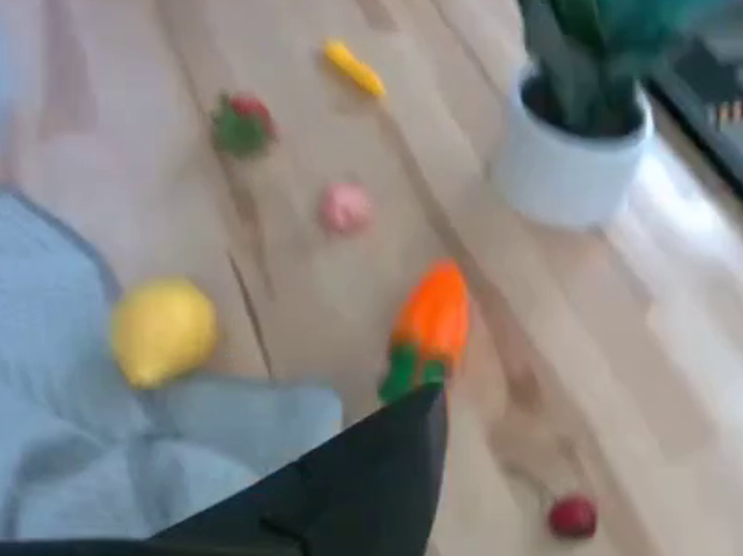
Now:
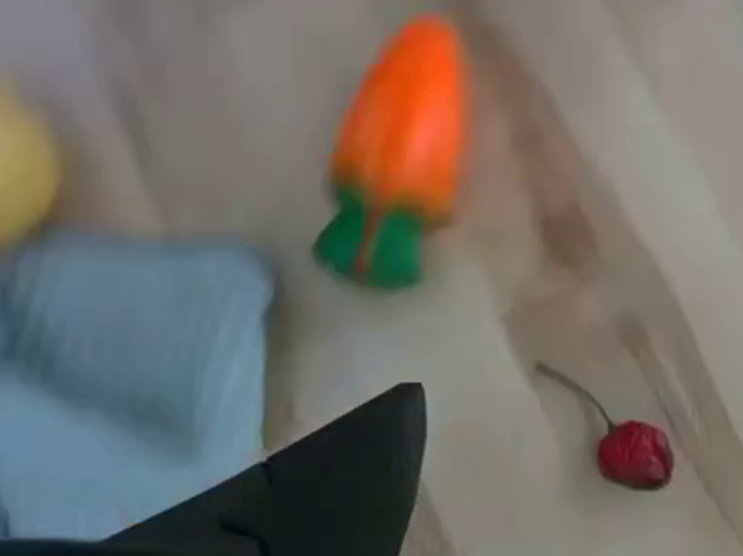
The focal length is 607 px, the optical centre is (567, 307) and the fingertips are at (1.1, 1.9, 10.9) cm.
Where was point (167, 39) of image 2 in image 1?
[281, 271]
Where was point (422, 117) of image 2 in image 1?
[446, 311]
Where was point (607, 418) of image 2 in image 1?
[553, 496]
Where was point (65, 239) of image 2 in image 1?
[204, 380]
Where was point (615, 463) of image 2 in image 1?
[560, 521]
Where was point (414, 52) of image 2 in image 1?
[440, 279]
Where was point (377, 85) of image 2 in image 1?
[421, 296]
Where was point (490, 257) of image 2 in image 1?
[478, 402]
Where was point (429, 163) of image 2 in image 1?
[451, 336]
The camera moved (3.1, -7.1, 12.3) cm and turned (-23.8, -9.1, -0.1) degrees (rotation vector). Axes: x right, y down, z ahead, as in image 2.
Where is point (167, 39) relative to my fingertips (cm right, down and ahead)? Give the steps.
Match in image 1: (281, 271)
Lens distortion: small
Corrected for the turn = (281, 271) rotated by (23.8, 9.1, 0.1) degrees = (367, 6)
Shift in x = 367 - 167 = 200 px
Pixels from centre = 367 - 567 = -200 px
Depth = (focal length × move right - pixels from centre × move ahead) / shift = (607 × 3.1 - (-200) × 12.3) / 200 = (1881.7 - (-2460)) / 200 = 4341.7 / 200 = 21.7 cm
Right of the camera ≈ -14.5 cm
Down from the camera ≈ -9.7 cm
Offset = (right, down, depth) - fingertips = (-14.5, -9.7, 21.7) - (1.1, 1.9, 10.9) = (-15.6, -11.6, 10.8) cm
Between the fingers? no
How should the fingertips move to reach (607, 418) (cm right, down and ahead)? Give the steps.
Match in image 1: (553, 496)
Lens distortion: small
Corrected for the turn = (553, 496) rotated by (23.8, 9.1, 0.1) degrees = (650, 238)
Shift in y = 238 - 418 = -180 px
Pixels from centre = 238 - 307 = -69 px
Depth = (focal length × move down - pixels from centre × move ahead) / shift = (607 × (-7.1) - (-69) × 12.3) / (-180) = (-4309.7 - (-848.7)) / (-180) = -3461 / (-180) = 19.2 cm
Right of the camera = (x - centre x) × depth / focal length = (607 - 567) × 19.2 / 607 = 1.3 cm
Down from the camera = (y - centre y) × depth / focal length = (418 - 307) × 19.2 / 607 = 3.5 cm
Offset = (right, down, depth) - fingertips = (1.3, 3.5, 19.2) - (1.1, 1.9, 10.9) = (0.2, 1.6, 8.3) cm
Between the fingers? no
